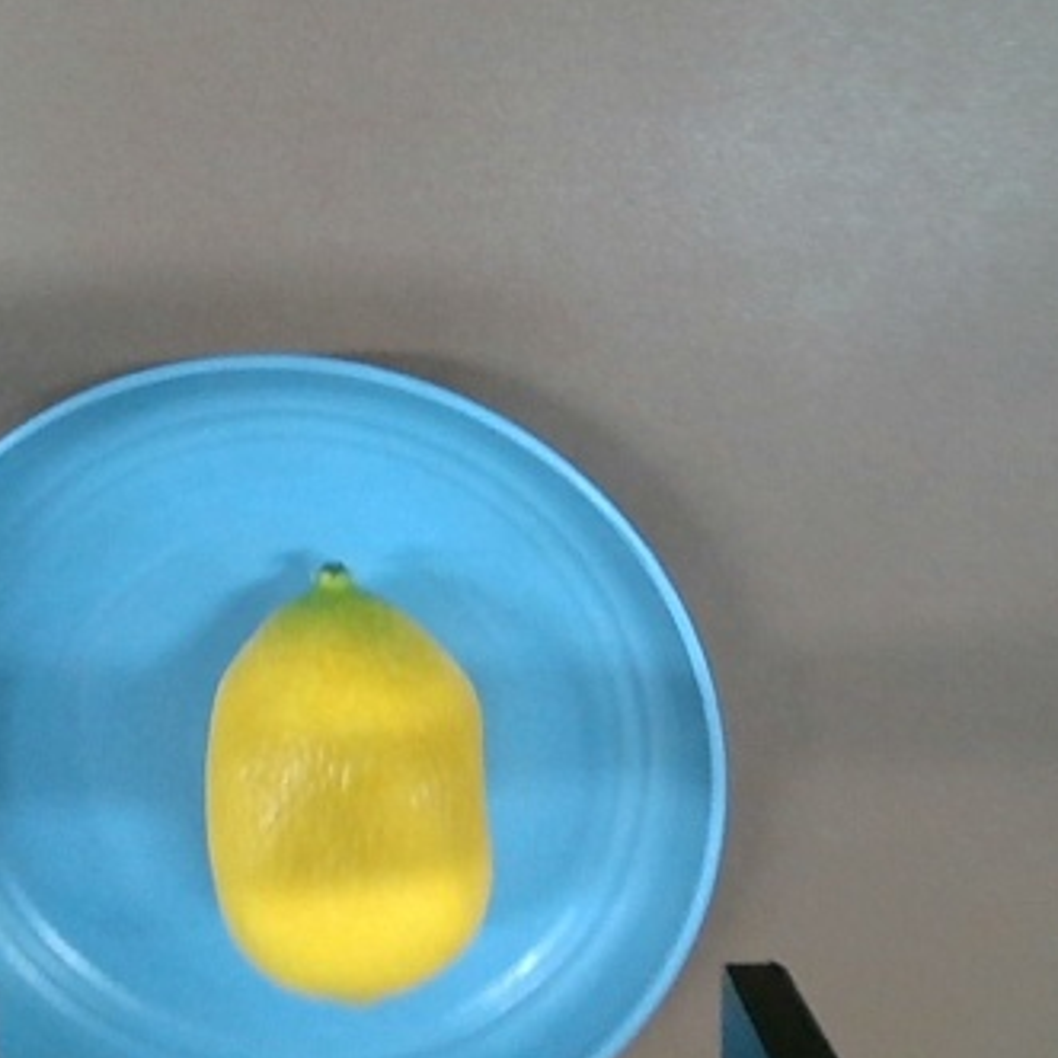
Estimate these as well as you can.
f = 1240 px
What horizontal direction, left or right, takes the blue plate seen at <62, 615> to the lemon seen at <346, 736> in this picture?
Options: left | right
right
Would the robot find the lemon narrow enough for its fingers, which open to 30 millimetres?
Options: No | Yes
No
